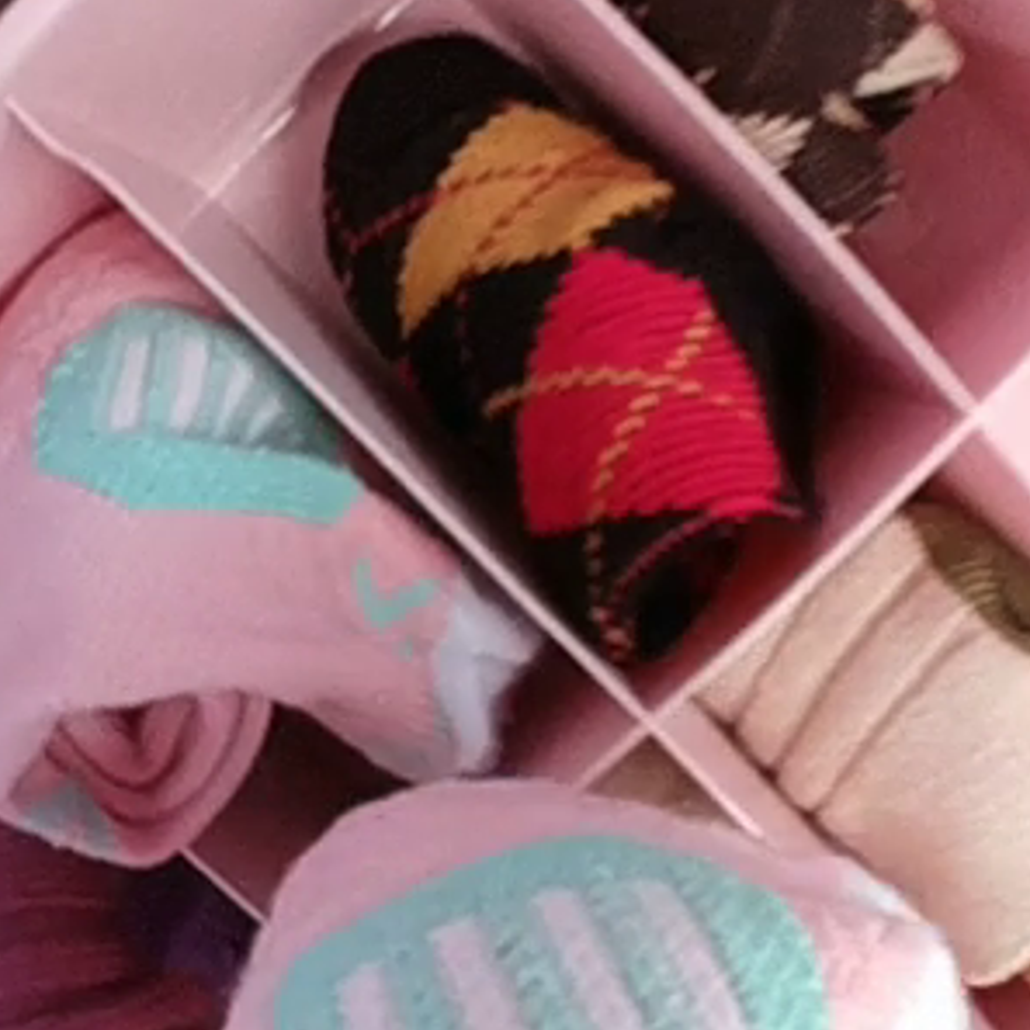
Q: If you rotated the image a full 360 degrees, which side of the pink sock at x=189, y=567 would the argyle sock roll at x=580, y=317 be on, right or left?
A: right
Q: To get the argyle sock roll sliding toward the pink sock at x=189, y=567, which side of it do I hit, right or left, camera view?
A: right
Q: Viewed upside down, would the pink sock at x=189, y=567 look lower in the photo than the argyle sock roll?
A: no
